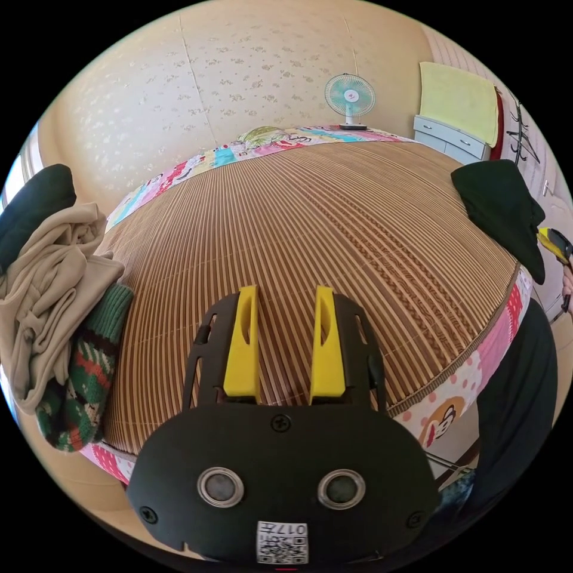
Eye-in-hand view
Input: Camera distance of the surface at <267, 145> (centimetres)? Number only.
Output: 77.0
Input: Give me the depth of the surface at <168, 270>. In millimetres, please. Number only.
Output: 224
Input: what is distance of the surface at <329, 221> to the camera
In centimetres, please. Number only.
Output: 23.6
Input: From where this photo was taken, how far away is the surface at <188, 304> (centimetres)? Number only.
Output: 18.5
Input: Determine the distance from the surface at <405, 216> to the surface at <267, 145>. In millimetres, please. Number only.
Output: 985
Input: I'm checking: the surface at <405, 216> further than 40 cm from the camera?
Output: no
